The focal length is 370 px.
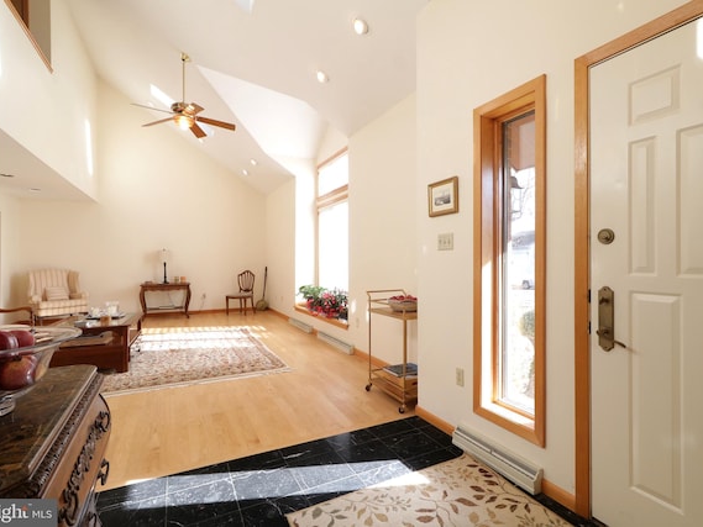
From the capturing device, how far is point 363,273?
4.42m

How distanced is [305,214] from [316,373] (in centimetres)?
348

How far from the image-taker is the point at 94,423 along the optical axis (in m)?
1.01

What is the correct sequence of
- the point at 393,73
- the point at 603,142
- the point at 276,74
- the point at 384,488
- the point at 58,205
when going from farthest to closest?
the point at 58,205
the point at 276,74
the point at 393,73
the point at 384,488
the point at 603,142

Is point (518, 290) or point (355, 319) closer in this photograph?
point (518, 290)

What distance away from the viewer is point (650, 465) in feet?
4.66

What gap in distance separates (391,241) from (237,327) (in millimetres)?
3804

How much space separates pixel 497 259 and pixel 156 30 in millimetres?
4699

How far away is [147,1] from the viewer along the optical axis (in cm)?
399

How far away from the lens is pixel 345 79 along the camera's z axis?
3635 mm

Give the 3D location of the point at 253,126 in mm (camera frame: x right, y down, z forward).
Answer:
(-1495, -2118, 5809)

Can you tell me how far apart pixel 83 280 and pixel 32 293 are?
3.07 ft

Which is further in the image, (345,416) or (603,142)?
(345,416)

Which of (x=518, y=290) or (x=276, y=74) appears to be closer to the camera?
(x=518, y=290)

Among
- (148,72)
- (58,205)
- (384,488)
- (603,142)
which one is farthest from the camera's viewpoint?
(58,205)

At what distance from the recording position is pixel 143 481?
203 centimetres

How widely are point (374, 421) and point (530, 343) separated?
50.4 inches

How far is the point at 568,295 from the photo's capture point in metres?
1.71

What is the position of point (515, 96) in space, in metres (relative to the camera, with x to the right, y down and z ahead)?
(0.90, -0.90, 1.98)

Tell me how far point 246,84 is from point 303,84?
5.04 ft

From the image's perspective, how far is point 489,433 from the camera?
2159mm

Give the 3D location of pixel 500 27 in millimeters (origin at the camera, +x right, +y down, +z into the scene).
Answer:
(845, -1328, 2055)

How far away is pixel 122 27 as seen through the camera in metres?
4.79
